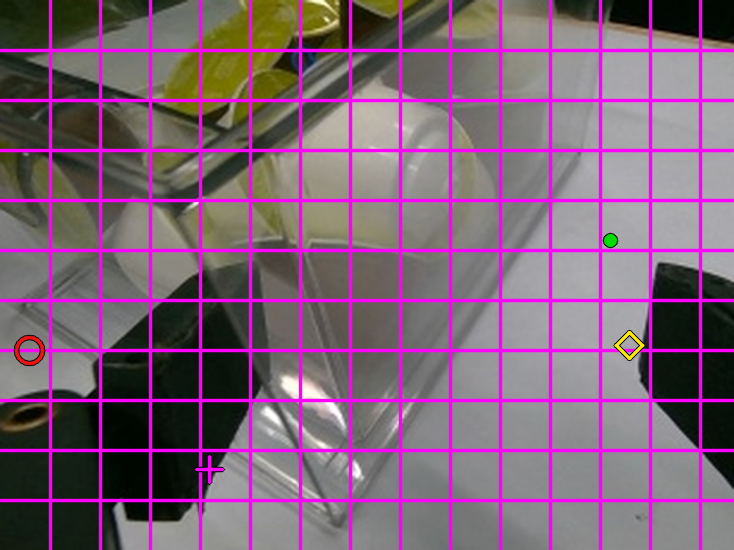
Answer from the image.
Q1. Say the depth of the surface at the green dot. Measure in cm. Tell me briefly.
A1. 19.6cm, roughly.

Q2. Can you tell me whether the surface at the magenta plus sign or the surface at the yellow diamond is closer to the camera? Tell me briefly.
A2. It looks like the surface at the magenta plus sign is nearer.

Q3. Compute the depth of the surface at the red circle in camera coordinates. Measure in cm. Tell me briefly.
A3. Approximately 19.4cm.

